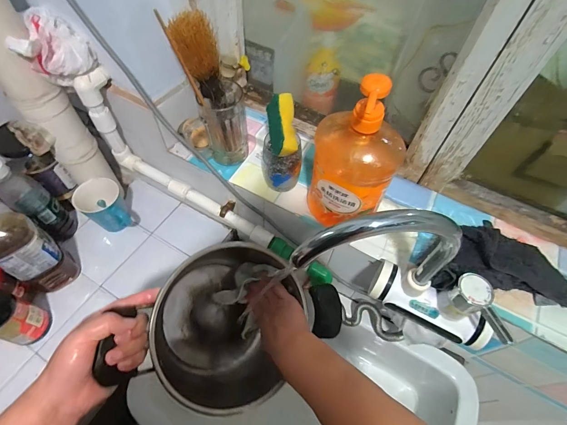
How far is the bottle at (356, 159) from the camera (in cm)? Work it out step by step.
Endpoints: (369, 73), (350, 219)
Real size ≈ 20.3 cm
Size in the image = √((369 − 350)² + (219 − 73)²) = 147 px
Focal length ≈ 310 px
Depth = focal length × real size ÷ size in the image = 310 × 20.3 ÷ 147 = 42.8 cm
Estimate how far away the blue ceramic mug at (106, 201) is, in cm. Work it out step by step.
Endpoints: (91, 178), (114, 232)
Real size ≈ 12.4 cm
Size in the image = √((114 − 91)² + (232 − 178)²) = 59 px
Depth = focal length × real size ÷ size in the image = 310 × 12.4 ÷ 59 = 65.2 cm
